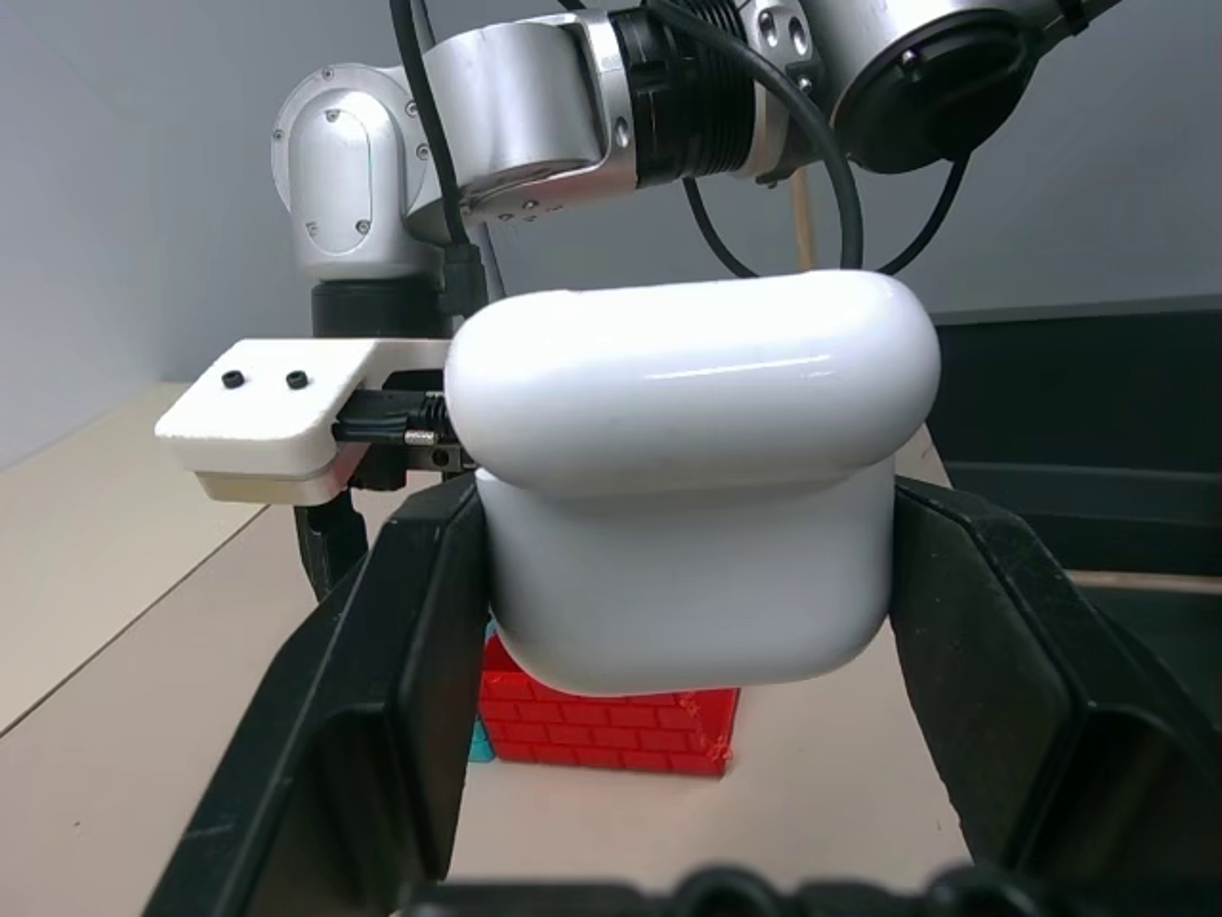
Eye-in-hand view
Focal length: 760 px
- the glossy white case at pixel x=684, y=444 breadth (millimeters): 46
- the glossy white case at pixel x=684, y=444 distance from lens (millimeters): 74
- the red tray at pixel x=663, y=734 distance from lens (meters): 0.21
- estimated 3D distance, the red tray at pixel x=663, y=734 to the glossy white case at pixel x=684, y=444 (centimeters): 16
